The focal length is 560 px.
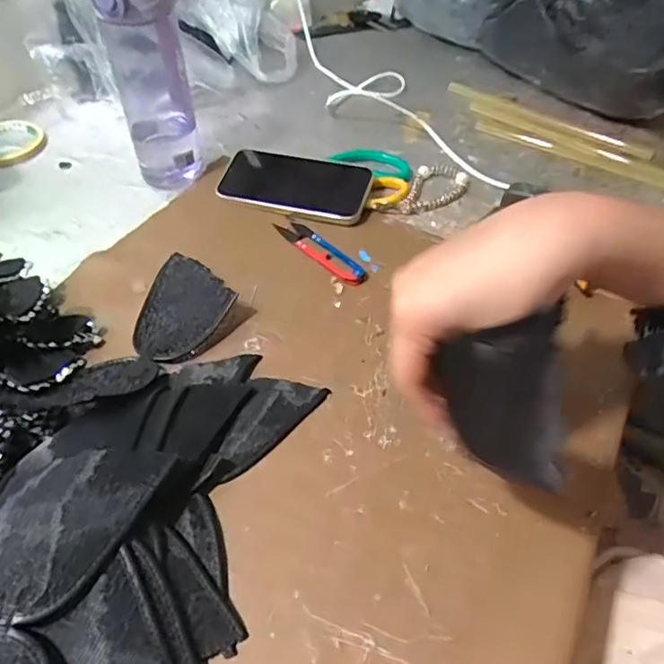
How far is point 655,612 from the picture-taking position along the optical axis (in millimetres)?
421

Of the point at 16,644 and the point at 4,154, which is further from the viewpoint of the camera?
the point at 4,154

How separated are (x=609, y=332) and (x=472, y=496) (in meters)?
0.20

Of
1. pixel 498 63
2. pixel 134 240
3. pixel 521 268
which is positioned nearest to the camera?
pixel 521 268

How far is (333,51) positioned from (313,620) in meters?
0.80

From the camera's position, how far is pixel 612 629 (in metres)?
0.42

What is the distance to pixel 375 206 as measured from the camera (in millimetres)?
571

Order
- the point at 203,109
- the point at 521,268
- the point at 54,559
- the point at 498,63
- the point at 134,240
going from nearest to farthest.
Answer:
the point at 521,268 → the point at 54,559 → the point at 134,240 → the point at 203,109 → the point at 498,63

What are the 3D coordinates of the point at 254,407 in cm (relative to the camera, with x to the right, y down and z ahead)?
(-5.7, 5.6, 41.0)

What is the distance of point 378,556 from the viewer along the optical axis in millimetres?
345

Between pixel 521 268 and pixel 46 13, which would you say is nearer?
pixel 521 268

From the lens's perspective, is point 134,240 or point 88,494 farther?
point 134,240

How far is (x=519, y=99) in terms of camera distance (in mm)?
717

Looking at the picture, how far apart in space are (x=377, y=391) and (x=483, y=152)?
0.37m

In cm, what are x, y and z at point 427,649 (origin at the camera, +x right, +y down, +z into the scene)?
(5.3, 17.7, 31.0)

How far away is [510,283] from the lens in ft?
0.87

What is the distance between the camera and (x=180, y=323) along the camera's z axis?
1.535ft

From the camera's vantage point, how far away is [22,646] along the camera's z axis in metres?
0.27

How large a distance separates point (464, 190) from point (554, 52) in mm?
252

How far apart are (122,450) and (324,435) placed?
0.14m

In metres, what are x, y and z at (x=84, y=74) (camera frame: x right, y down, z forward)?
(-0.317, -0.330, 0.712)

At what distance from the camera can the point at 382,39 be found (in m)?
0.85

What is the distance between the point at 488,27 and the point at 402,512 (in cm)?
71.9
